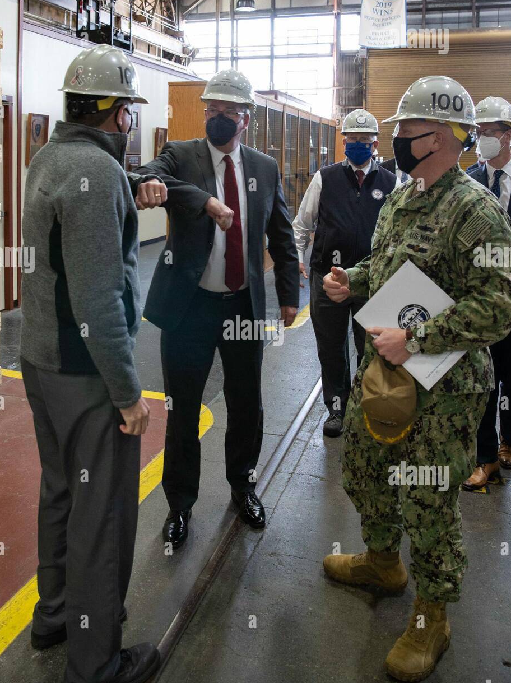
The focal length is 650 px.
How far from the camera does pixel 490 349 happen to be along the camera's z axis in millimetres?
3909

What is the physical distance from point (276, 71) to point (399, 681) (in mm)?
22150

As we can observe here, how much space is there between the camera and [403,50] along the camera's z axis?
32.9 ft

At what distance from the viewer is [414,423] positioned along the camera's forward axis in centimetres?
237

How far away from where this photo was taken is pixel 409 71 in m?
10.0

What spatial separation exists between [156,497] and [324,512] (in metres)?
0.97

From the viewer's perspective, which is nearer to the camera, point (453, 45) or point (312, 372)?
point (312, 372)

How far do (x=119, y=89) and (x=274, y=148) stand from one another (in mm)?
9325

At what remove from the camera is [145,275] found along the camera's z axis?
10475 millimetres

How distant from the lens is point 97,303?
1925 millimetres

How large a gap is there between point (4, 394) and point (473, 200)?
4.27m

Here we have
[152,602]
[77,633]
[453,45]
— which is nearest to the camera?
[77,633]

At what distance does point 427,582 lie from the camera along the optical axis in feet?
7.99

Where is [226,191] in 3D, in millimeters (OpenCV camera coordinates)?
(-139, -724, 3162)

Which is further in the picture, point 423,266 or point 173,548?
point 173,548

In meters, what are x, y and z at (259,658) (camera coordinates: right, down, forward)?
(0.02, 1.22, 2.48)

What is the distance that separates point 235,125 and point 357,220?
1660mm

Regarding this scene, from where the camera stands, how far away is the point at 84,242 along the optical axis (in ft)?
6.22

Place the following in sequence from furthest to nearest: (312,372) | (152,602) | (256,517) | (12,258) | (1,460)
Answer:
(12,258), (312,372), (1,460), (256,517), (152,602)

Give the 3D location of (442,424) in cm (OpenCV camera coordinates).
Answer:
(67, 30, 233)

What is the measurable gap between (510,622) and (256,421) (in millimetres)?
1490

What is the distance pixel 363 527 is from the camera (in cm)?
281

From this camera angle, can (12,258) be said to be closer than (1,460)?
No
